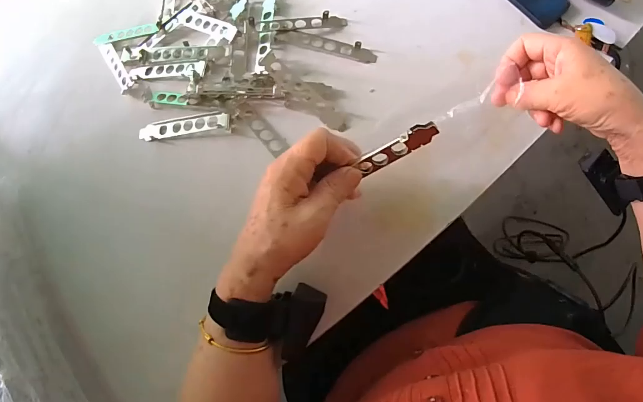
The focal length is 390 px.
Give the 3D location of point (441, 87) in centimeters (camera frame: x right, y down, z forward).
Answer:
(12.8, -12.3, 38.6)

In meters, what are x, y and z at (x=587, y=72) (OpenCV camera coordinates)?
(0.199, -0.096, 0.228)

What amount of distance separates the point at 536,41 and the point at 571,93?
65mm

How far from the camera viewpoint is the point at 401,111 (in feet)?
1.274

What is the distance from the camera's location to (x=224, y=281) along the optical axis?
0.306 meters

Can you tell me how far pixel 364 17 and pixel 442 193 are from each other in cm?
22.6

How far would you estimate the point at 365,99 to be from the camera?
394 mm

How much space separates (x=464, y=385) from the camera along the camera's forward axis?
0.800 ft

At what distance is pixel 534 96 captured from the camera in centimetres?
26.7

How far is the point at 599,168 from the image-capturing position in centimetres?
28.7

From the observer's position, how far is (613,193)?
0.283 meters

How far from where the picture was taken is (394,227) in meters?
0.364

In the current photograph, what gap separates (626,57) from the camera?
1.146 m

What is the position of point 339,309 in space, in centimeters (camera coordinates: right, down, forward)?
(1.5, 10.5, 36.0)
